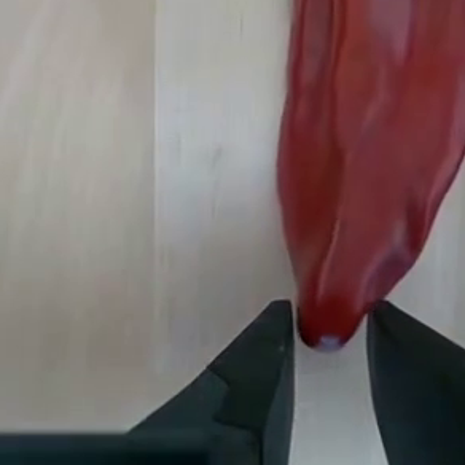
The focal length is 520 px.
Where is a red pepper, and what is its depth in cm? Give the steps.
Location: (395, 21)
Opposite edges: (279, 146), (460, 159)
Size in the image = √((460 − 279)² + (159 − 146)²) = 181 px
True size ≈ 3.7 cm
Depth = focal length × true size ÷ size in the image = 520 × 3.7 ÷ 181 = 10.6 cm
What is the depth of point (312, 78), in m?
0.105
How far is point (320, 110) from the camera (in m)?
0.104
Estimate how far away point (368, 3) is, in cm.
10.1
